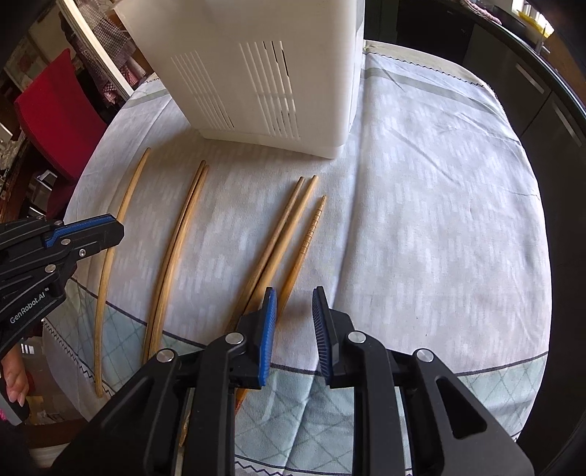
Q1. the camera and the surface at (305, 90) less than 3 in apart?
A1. no

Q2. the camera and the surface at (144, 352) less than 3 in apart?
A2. no

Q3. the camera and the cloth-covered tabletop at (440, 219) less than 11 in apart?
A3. yes

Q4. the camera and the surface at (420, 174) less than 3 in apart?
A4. no

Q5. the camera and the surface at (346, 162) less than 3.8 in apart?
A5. no

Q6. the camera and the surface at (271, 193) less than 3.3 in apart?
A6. no

